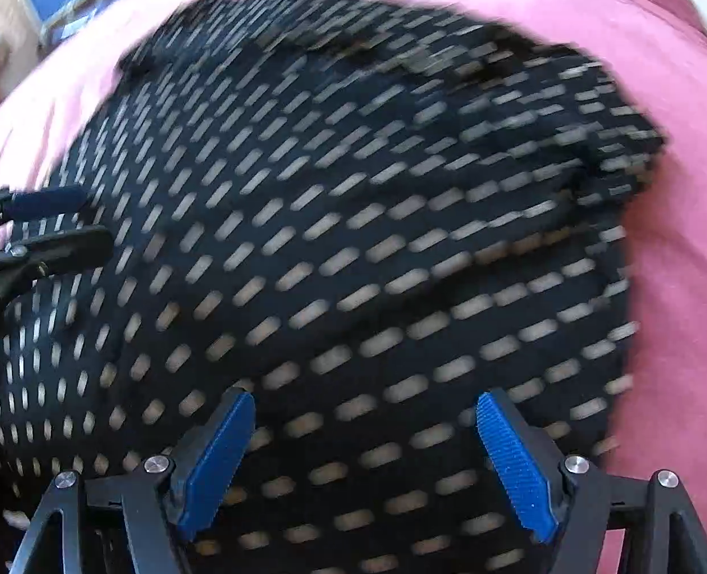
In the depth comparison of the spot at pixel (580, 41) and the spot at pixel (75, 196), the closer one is the spot at pixel (75, 196).
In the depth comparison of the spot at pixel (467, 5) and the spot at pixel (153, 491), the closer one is the spot at pixel (153, 491).
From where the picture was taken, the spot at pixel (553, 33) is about 28.0 centimetres away.
